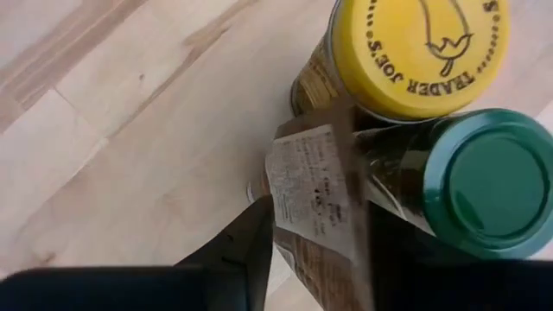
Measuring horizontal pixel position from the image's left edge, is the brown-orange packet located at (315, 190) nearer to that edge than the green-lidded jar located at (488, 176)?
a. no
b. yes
b. yes
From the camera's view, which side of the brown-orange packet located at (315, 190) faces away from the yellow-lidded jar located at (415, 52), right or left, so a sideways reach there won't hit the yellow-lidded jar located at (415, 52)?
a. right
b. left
b. left
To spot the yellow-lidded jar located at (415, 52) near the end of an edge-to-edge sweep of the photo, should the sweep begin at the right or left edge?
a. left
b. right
a. left
